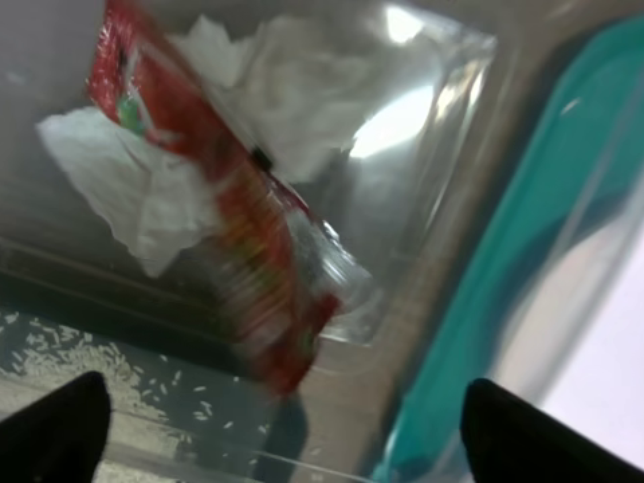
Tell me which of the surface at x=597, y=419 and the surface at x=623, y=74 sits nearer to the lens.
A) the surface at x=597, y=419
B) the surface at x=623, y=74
B
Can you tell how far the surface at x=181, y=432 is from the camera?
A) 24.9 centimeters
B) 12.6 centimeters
A
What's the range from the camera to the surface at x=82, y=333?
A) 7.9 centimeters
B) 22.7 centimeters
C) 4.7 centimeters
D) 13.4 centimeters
B
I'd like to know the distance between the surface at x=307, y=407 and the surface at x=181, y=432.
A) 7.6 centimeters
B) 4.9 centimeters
A
